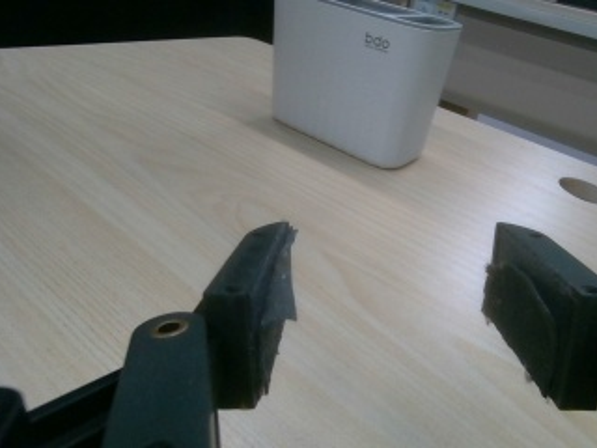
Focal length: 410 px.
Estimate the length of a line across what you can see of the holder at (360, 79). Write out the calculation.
True span ≈ 14.5 cm
Opposite edges: (272, 57), (439, 98)
Apparent span = √((439 − 272)² + (98 − 57)²) = 172 px
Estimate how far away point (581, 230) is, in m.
0.314
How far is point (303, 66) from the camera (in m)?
0.330
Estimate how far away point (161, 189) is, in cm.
25.7
